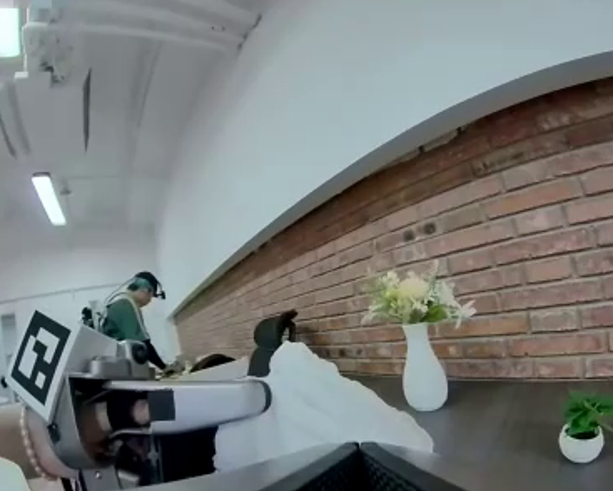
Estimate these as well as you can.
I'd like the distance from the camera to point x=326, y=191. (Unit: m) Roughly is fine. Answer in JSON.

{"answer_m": 0.90}

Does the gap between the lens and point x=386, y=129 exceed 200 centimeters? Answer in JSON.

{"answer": false}

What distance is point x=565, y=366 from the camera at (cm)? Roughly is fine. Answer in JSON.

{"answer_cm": 34}

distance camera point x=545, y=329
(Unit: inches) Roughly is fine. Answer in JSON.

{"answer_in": 16}

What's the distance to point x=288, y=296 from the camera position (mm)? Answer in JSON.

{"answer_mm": 1239}

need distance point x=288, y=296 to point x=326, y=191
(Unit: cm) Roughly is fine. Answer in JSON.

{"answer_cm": 58}

